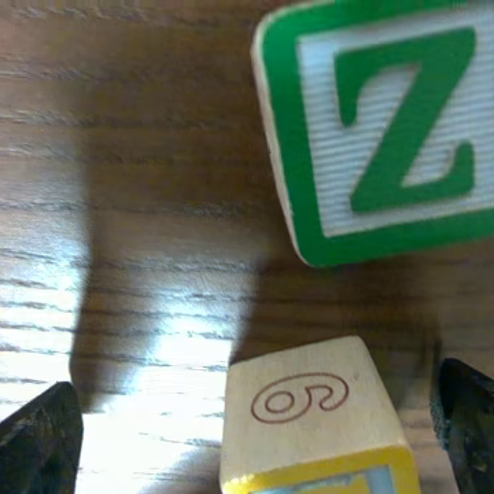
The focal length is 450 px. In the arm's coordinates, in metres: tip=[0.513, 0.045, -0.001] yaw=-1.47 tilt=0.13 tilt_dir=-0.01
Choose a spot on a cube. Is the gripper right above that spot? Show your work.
Cube: at (312, 430)
Going straight down, the gripper lands at: (241, 395)
Error right in the picture ≈ 0.011 m
Error up in the picture ≈ 0.012 m, ignoring height (the point only appears below the landing spot because of the viewpoint)
Picture right, in the arm's axes = (cos(yaw), sin(yaw)) = (cos(-1.47), sin(-1.47)) = (0.101, -0.995)
Picture up, in the arm's axes = (-sin(yaw), cos(yaw)) = (0.995, 0.101)
Move = error right × picture right + error up × picture up = 0.011 × (0.101, -0.995) + 0.012 × (0.995, 0.101) = (0.013, -0.010) m
Goal = tip + move = (0.513, 0.045) + (0.013, -0.010) = (0.526, 0.035) m
Length of the move = √(0.013² + (-0.010)²) = 0.016 m
Lined up (within 0.02 m)? 0.016 < 0.02, so yes
